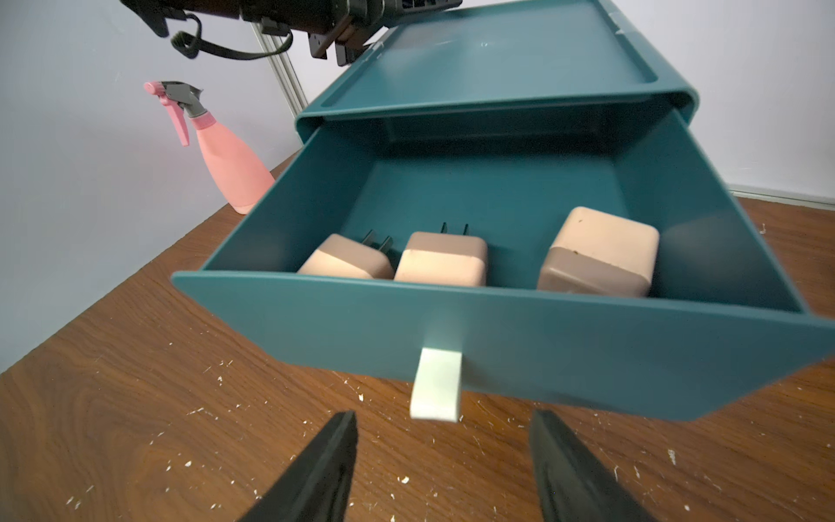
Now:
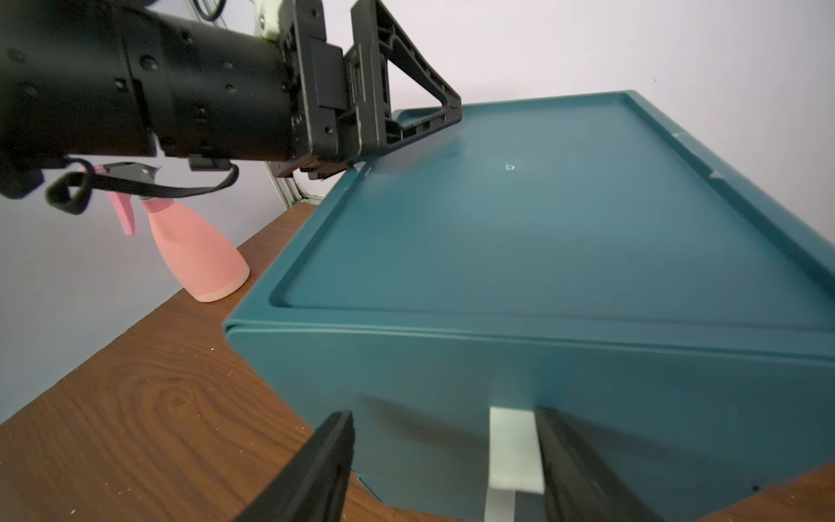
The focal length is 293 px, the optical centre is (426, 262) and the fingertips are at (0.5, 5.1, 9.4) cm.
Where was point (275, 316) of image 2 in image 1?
[325, 109]
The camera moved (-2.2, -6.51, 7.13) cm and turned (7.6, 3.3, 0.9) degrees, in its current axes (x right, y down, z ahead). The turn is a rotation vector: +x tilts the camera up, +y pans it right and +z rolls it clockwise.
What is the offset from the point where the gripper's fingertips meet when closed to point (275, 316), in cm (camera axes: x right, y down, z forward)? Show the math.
Match in image 1: (325, 109)
Lens distortion: small, but non-square pixels can throw off triangulation
Depth by eye ≈ 9.2 cm
Right of the camera = (x - centre x) · depth / focal length = (275 - 426) · 9.2 / 293 = -4.7 cm
Down from the camera = (y - centre y) · depth / focal length = (316 - 262) · 9.2 / 293 = 1.7 cm
From the fingertips = (right, down, depth) - fingertips = (-4.7, 1.7, 9.2) - (0.5, 5.1, 9.4) = (-5.2, -3.4, -0.2) cm
Between the fingers? no
